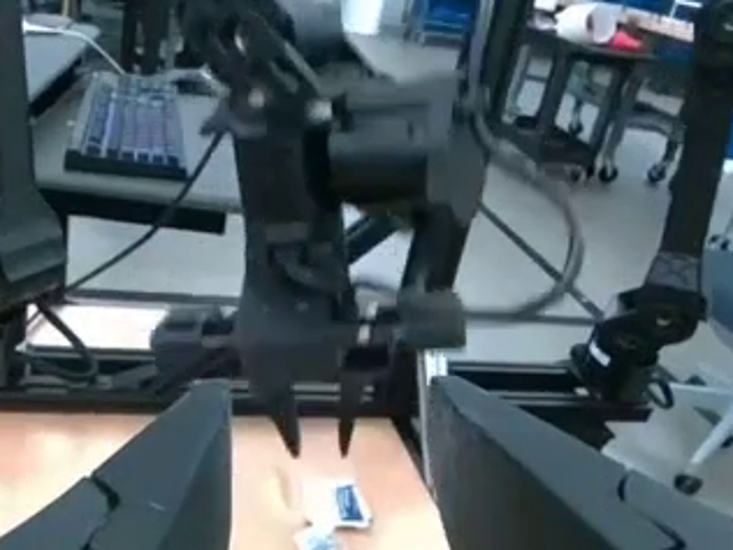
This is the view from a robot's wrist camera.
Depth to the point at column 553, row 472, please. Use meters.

0.077 meters

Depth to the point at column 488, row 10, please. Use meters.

0.556 meters

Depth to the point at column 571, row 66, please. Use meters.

4.551 meters

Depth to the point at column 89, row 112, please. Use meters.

1.033 meters

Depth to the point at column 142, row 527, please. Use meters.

0.062 meters

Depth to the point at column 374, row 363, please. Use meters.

0.422 meters

